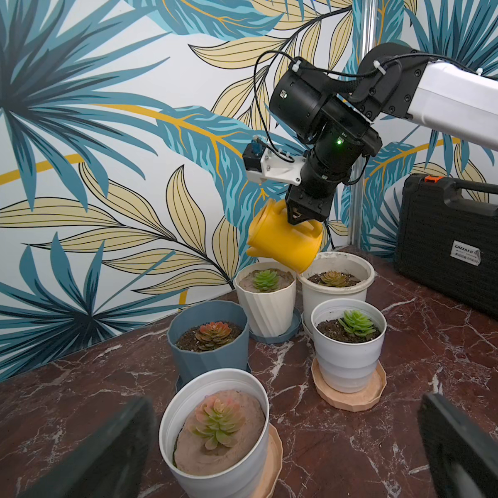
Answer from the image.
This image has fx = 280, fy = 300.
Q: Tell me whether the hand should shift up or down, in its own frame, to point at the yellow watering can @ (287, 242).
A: down
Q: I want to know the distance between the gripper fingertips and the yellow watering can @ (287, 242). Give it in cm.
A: 41.0
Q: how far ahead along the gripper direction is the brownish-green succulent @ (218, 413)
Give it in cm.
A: 15.7
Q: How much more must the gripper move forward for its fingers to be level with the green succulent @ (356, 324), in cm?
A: 31.9
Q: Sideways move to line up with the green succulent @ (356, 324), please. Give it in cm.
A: right by 12.5
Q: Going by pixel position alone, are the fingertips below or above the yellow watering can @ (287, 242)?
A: below
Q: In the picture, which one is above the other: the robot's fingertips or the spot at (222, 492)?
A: the robot's fingertips
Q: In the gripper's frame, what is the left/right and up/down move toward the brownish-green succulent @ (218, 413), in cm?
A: left by 8.3, then down by 23.7
